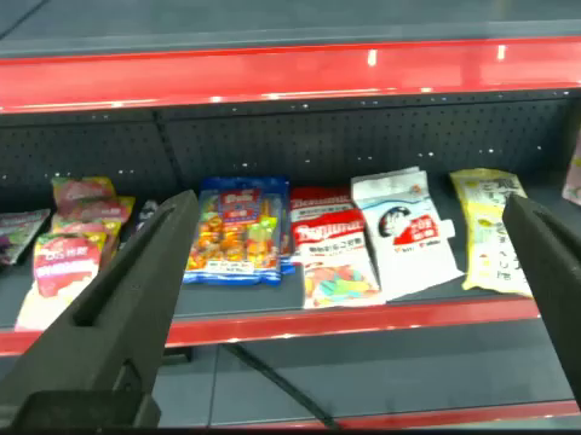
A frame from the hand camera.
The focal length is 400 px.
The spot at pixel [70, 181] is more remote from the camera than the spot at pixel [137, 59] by 47.3 cm.
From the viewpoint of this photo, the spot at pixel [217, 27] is 34.6 cm away.
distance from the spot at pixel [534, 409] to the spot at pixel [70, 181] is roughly 111.5 cm
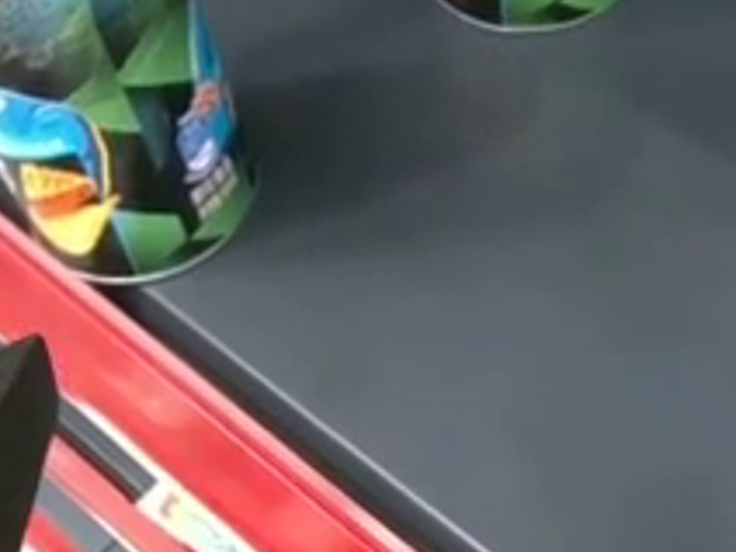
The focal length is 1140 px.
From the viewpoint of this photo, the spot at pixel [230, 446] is 28.6 cm away.
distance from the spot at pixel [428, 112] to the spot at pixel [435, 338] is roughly 7.9 cm
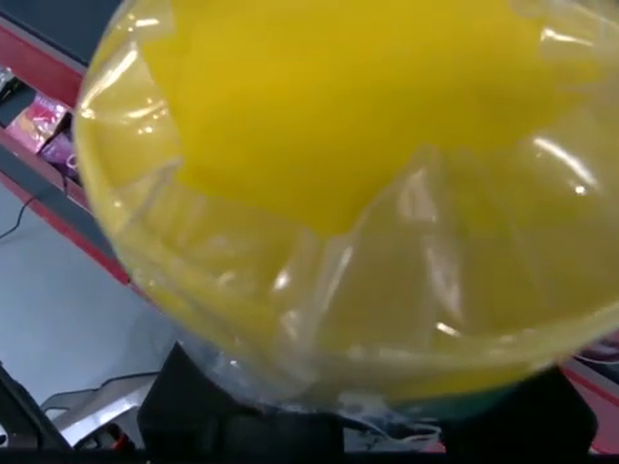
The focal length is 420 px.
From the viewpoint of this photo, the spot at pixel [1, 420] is 36.4 cm away.
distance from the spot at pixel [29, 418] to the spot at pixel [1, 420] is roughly 2.0 cm
